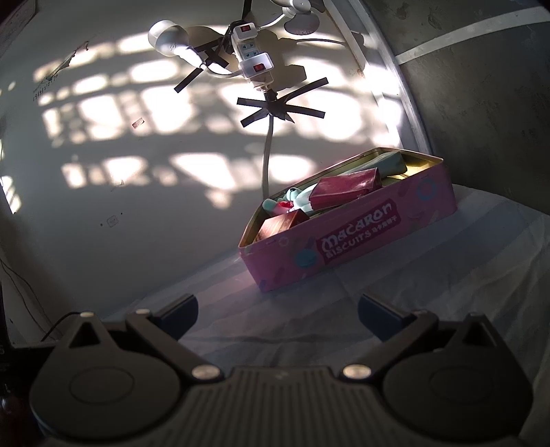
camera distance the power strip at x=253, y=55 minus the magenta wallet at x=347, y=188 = 4 inches
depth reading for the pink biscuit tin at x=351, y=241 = 12 inches
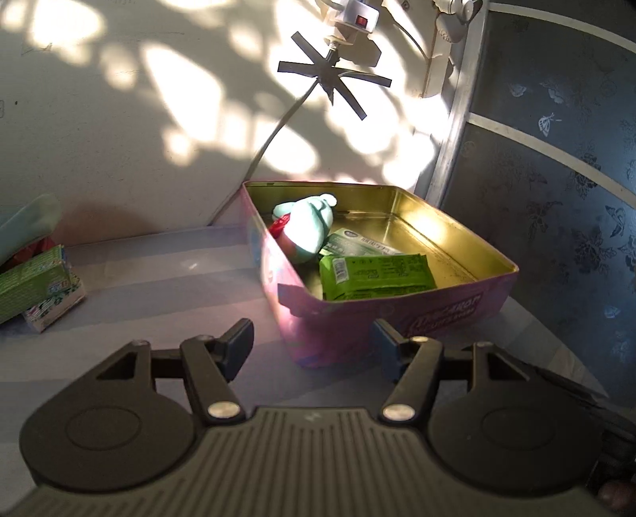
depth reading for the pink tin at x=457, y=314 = 11 inches
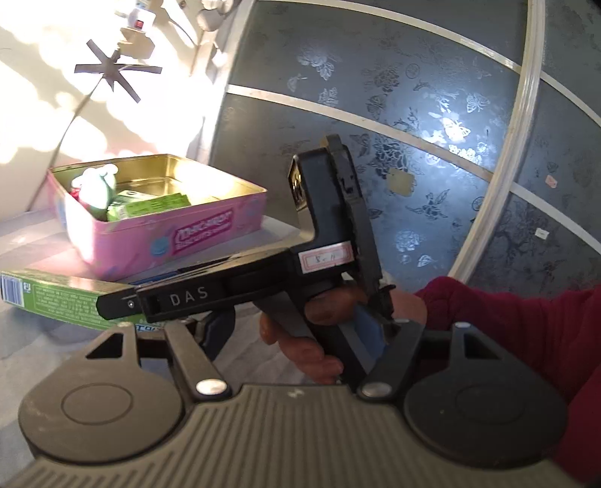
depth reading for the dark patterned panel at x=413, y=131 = 20 inches
